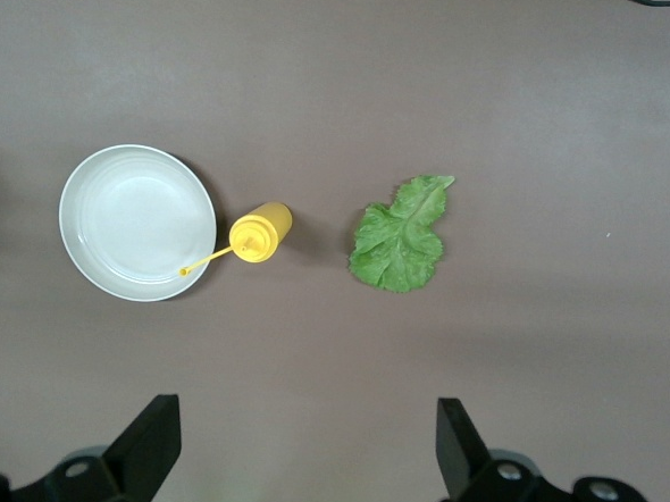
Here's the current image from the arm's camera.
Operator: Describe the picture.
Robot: A white plate, a yellow squeeze bottle and a green leaf lie on a plain grey-brown surface, with two black gripper parts at the bottom edge.
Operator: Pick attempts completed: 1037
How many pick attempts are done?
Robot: 1037 pick attempts
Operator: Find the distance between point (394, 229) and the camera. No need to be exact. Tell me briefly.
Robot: Point (394, 229) appears at a camera distance of 55 centimetres.
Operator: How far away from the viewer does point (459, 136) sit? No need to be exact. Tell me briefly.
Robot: The range from the camera to point (459, 136) is 54 centimetres.
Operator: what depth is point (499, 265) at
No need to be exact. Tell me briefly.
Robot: Measured from the camera, point (499, 265) is 58 centimetres away.
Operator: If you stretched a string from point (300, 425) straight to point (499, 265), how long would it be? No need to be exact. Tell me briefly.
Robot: In the real scene, point (300, 425) and point (499, 265) are separated by 36 centimetres, point to point.
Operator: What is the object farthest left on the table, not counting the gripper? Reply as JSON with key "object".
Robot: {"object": "white plate"}
